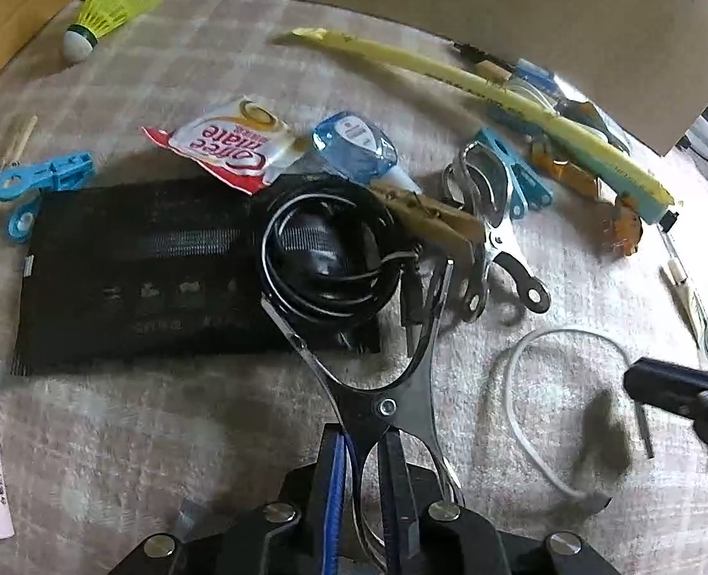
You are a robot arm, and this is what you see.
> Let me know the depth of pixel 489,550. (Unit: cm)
5.9 cm
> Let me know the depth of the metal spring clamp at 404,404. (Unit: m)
0.123 m
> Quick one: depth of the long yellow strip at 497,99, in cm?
20.8 cm
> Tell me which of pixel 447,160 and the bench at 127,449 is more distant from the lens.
pixel 447,160
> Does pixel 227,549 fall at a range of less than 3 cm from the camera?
no
